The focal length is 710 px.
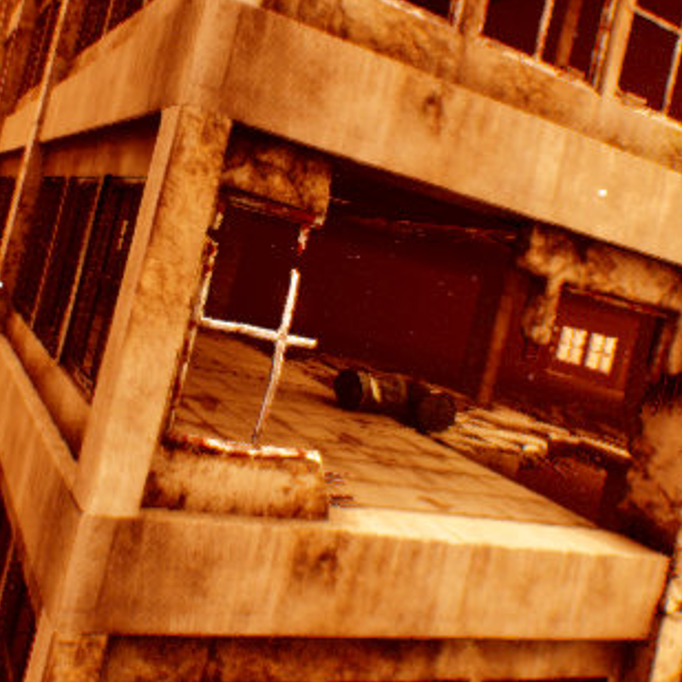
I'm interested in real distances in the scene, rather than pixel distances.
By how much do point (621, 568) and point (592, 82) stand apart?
12.5ft

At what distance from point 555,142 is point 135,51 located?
308 centimetres

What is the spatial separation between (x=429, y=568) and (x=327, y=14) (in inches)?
149

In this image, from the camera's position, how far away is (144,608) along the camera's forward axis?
4.23 meters

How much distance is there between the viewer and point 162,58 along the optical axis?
4133mm

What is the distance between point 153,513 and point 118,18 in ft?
15.7

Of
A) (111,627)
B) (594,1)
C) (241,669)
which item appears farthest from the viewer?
(594,1)

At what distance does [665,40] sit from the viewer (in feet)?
56.1

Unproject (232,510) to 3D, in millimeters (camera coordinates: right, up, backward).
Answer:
(-712, -1024, -4578)

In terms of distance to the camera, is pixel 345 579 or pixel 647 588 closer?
pixel 345 579

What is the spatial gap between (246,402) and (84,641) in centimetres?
437

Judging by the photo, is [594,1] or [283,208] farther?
[594,1]

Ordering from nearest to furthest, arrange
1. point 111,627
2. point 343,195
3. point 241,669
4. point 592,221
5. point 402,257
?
point 111,627
point 241,669
point 592,221
point 343,195
point 402,257

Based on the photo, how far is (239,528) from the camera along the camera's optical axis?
176 inches

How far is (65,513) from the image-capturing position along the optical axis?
4.14 m

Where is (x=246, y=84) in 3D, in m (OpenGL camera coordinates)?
(-0.55, 1.48, -3.88)

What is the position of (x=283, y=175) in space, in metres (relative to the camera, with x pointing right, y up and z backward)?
(-0.37, 1.04, -4.29)

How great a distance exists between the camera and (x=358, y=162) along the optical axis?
4419mm

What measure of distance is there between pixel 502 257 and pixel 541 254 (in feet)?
27.0

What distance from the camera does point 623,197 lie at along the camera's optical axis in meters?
5.74

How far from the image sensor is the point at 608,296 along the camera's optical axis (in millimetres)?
6149

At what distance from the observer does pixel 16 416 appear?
579 cm

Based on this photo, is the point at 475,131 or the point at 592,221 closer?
the point at 475,131
